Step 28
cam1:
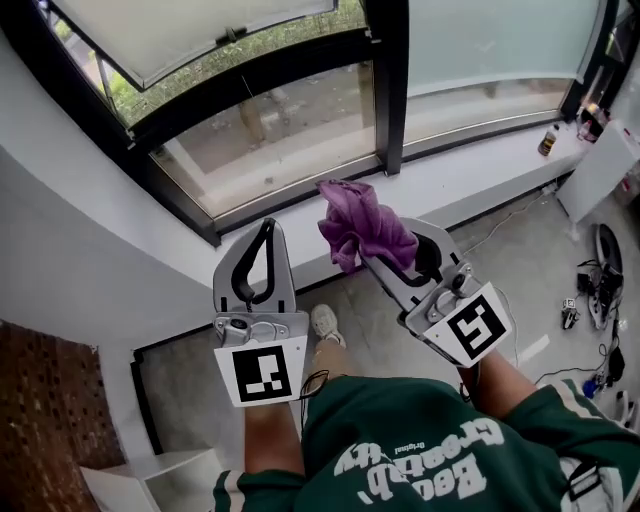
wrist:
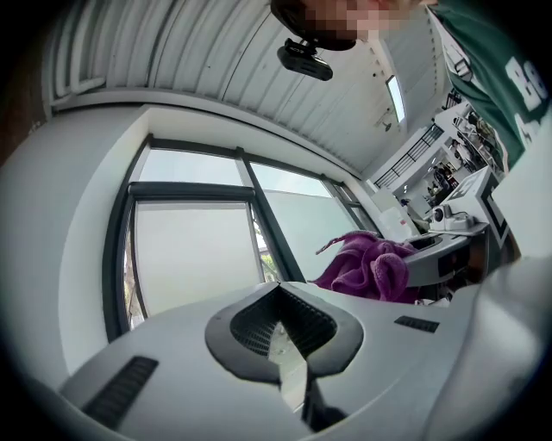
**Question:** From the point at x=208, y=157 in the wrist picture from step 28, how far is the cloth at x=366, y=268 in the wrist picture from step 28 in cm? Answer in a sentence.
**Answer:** It comes to 139 centimeters.

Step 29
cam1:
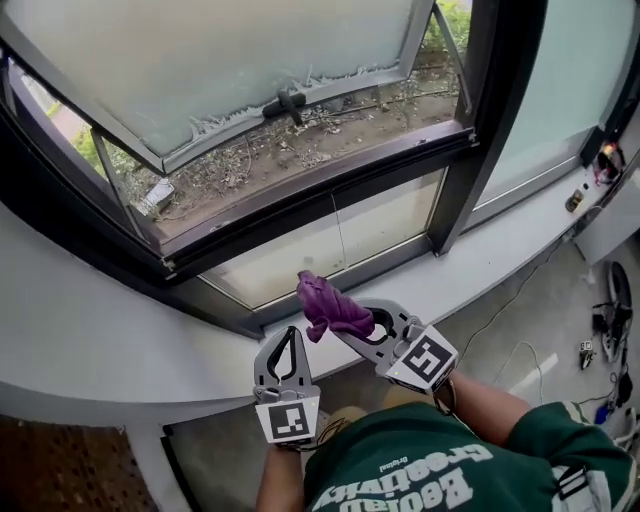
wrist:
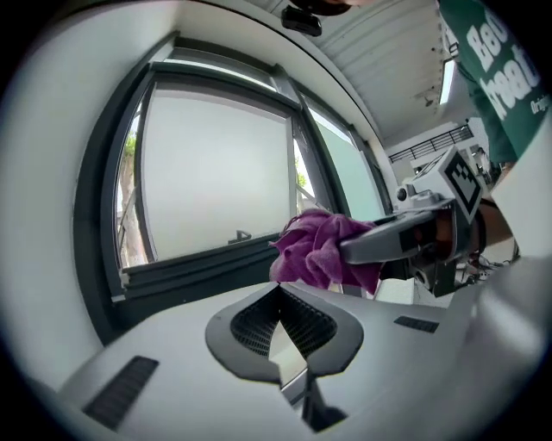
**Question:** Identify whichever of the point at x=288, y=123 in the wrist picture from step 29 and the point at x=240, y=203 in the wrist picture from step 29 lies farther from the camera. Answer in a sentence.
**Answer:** That would be the point at x=288, y=123 in the wrist picture from step 29.

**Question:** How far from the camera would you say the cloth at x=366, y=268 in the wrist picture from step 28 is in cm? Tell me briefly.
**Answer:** Approximately 10 centimeters.

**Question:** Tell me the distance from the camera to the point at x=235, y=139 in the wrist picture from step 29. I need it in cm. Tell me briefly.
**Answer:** Roughly 55 centimeters.

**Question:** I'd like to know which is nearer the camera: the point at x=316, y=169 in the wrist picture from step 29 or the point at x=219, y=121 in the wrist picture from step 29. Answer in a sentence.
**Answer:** Pretty sure it's the point at x=219, y=121 in the wrist picture from step 29.

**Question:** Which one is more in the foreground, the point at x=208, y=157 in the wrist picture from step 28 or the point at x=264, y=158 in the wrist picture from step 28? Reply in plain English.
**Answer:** The point at x=208, y=157 in the wrist picture from step 28, it seems.

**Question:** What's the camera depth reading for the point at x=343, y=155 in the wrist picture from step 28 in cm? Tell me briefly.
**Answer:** Somewhere near 252 centimeters.

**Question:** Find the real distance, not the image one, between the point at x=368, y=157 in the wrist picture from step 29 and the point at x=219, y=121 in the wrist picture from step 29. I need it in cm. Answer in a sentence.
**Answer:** They're about 226 centimeters apart.

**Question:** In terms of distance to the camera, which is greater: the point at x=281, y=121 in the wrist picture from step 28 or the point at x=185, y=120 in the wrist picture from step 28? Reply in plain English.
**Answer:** The point at x=281, y=121 in the wrist picture from step 28, I'd say.

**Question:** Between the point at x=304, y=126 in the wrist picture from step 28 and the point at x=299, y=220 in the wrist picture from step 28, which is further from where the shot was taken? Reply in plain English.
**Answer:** Farther: the point at x=304, y=126 in the wrist picture from step 28

